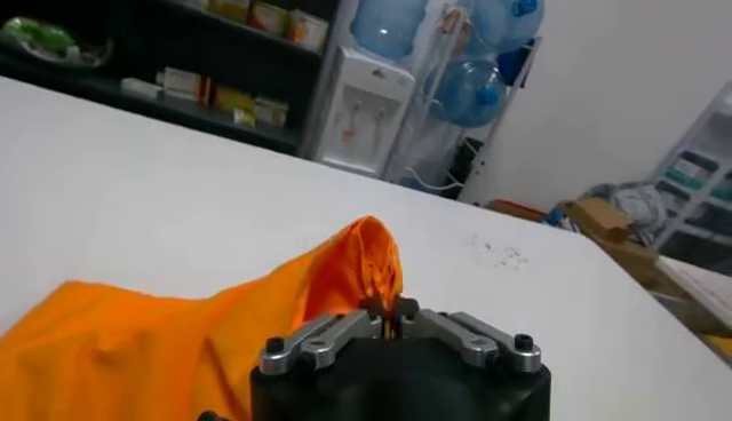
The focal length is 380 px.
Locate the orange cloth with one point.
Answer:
(172, 342)

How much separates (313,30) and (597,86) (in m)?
1.546

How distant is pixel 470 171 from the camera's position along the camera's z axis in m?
1.850

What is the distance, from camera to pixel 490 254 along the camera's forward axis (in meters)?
0.610

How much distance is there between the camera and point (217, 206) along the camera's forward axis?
469mm

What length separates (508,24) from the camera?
4.521ft

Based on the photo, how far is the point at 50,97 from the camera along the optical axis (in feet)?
1.823

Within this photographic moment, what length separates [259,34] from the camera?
140.7 cm

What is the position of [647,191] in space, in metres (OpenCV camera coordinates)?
(1.698, -0.136, 2.268)

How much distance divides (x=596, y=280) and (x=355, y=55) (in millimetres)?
1160

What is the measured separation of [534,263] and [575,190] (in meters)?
1.980

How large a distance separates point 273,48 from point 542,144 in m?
1.526

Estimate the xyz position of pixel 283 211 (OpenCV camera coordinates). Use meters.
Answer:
(-0.118, -0.004, 0.512)

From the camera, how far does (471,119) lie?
1534 mm

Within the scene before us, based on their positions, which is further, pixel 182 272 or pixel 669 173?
pixel 669 173

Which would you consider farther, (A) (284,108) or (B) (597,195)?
(B) (597,195)

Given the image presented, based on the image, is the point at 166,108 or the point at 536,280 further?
the point at 166,108

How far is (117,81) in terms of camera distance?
59.47 inches
